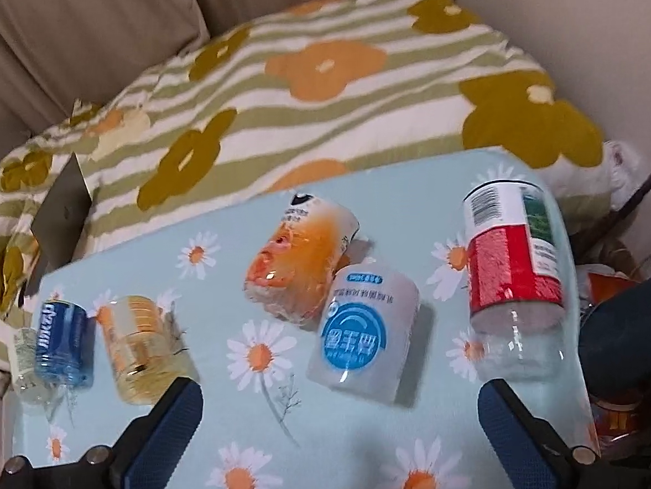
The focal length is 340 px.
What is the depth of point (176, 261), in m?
0.328
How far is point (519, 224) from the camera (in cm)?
19.0
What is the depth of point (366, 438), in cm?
22.0
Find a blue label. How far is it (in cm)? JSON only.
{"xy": [353, 335], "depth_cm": 18.8}
